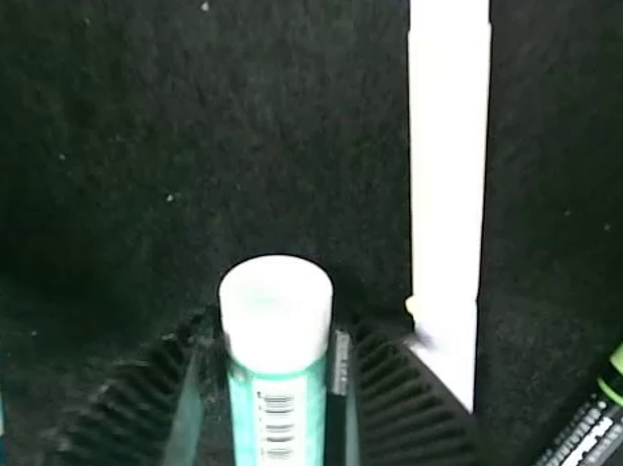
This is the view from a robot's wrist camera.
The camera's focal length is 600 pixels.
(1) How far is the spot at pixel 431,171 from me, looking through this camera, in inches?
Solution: 4.4 in
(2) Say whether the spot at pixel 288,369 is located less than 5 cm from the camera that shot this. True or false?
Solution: false
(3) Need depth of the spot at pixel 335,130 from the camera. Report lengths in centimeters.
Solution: 11.2 cm
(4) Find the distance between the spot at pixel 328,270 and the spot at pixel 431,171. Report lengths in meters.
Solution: 0.030 m
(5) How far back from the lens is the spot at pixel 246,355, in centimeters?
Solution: 11.5 cm
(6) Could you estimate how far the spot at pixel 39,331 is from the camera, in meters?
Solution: 0.134 m
